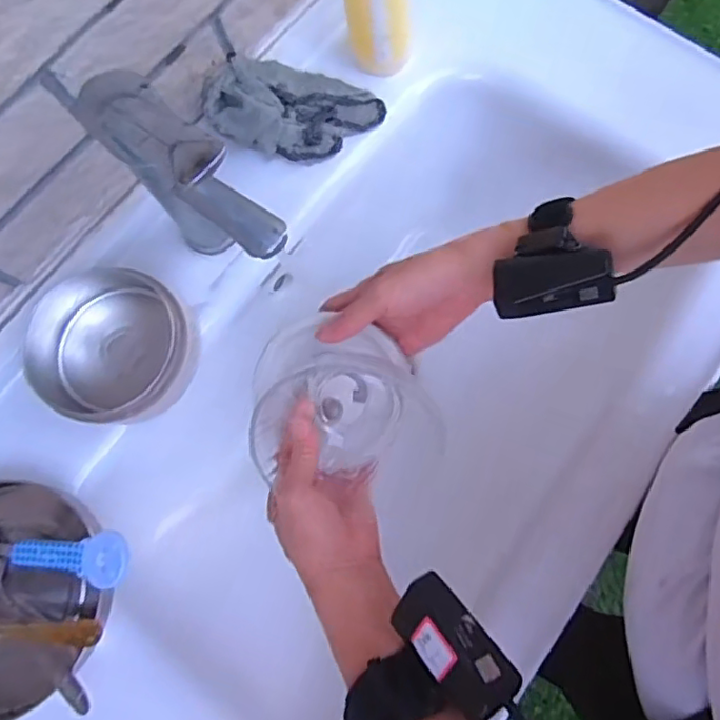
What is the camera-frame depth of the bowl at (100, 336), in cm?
48.0
